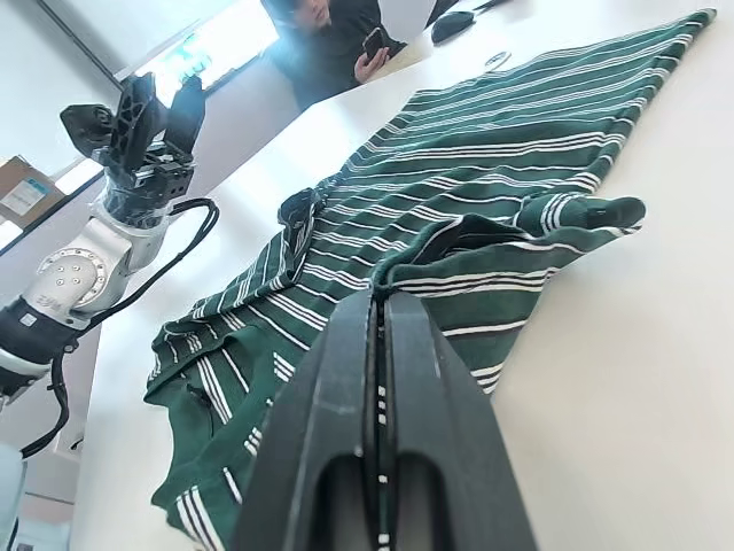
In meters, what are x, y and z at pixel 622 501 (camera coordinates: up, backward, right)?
(-0.061, -0.100, 0.073)

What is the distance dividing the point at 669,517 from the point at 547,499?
0.03 meters

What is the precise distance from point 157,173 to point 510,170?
0.30 metres

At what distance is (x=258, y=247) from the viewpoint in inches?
16.79

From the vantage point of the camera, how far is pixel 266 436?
6.4 centimetres

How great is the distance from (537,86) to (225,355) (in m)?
0.35

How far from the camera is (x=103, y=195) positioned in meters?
0.33

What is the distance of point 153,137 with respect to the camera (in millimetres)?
304

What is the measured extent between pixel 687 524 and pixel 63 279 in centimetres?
43.1

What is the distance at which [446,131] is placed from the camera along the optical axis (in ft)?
1.13

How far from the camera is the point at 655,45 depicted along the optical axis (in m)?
0.25

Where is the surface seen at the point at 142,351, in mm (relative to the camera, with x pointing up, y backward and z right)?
(-71, -402, -264)

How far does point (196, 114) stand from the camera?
1.132 feet

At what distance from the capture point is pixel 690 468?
0.316ft

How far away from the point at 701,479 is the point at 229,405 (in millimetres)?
227

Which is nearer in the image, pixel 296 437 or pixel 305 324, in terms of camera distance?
pixel 296 437

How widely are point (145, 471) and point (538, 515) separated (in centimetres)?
25.5

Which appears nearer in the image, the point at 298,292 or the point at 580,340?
the point at 580,340

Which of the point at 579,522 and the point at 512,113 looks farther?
the point at 512,113

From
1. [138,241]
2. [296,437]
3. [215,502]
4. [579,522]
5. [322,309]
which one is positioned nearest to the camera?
[296,437]

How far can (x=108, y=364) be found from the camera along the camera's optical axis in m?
0.44

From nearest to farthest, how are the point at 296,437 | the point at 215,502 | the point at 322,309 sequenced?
the point at 296,437 → the point at 215,502 → the point at 322,309

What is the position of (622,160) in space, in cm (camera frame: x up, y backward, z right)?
(7.2, -19.4, 13.9)
